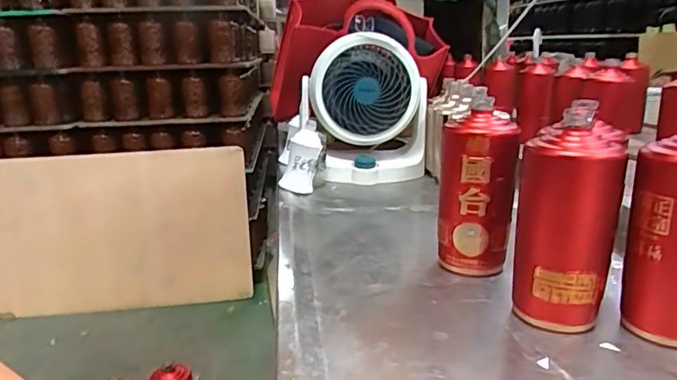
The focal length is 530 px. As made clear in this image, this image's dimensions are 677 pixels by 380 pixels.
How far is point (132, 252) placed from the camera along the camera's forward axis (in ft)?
6.266

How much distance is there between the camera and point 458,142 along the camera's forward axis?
0.565 m

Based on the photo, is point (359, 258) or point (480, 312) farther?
point (359, 258)

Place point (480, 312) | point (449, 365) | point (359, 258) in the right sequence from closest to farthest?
1. point (449, 365)
2. point (480, 312)
3. point (359, 258)

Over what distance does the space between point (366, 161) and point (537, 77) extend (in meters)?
0.456

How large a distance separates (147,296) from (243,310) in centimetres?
35.8

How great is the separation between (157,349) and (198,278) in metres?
0.290

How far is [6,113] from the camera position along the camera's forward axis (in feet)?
5.803

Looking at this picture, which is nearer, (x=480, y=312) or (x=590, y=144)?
(x=590, y=144)

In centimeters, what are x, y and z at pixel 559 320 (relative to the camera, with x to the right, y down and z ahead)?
(19.8, 11.7, 47.7)

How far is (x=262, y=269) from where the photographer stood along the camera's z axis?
6.777 feet

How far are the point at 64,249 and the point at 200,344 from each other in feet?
1.987

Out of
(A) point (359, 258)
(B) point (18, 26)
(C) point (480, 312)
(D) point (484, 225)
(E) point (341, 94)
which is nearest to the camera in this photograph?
(C) point (480, 312)

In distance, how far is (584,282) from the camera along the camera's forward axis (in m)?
0.459

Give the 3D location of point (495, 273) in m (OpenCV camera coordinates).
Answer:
(0.177, 0.094, 0.599)

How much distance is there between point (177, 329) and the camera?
5.943 feet

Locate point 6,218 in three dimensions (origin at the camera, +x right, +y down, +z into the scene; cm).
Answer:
(-115.0, 9.7, 183.9)

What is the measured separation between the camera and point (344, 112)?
0.959m

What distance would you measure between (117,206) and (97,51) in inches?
21.05

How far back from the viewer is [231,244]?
192.7 cm

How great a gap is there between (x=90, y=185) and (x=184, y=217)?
34.2 cm

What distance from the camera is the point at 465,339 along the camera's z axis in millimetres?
464

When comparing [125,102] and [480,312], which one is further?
[125,102]
